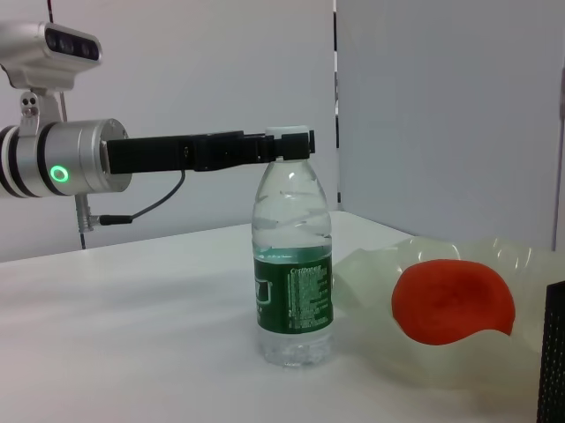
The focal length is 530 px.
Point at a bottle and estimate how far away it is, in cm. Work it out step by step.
Position in the image: (291, 224)
Edges: (288, 161), (297, 366)
Size in the image = √((297 - 288)² + (366 - 161)²) = 205 px
Actual size ≈ 15.6 cm
Depth = focal length · actual size / size in the image = 530 · 15.6 / 205 = 40.3 cm
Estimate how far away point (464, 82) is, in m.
0.618
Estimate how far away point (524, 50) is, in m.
0.540
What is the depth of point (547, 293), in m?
0.248
